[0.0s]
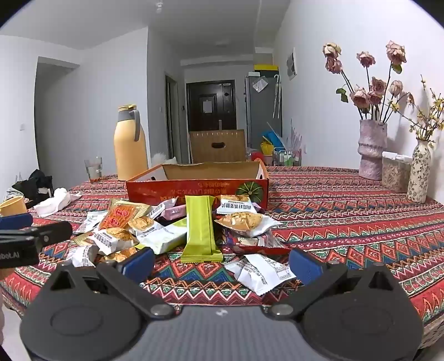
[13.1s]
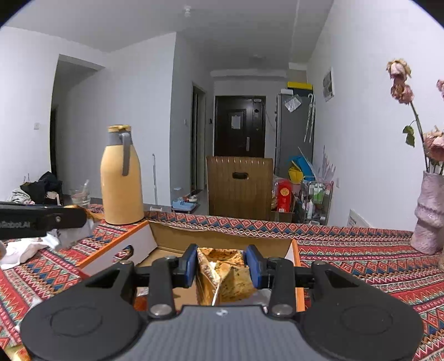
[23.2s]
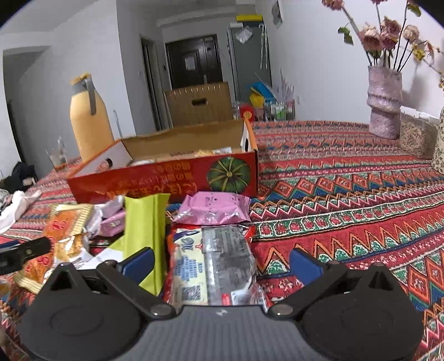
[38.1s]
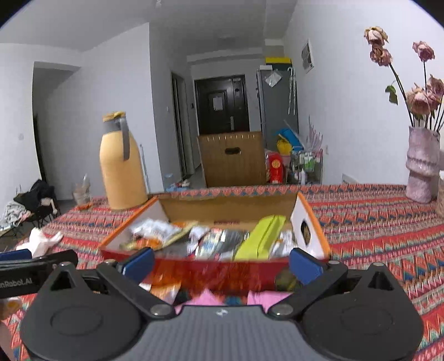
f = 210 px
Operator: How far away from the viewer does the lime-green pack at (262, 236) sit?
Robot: 30.4 cm
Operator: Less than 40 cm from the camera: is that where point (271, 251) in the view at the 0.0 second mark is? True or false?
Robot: true
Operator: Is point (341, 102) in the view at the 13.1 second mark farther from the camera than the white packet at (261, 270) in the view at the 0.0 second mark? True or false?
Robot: true
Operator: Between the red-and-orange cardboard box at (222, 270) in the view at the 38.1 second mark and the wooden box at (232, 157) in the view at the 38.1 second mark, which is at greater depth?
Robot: the wooden box
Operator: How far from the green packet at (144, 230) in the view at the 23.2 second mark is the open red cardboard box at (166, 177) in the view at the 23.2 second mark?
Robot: 10.8 cm
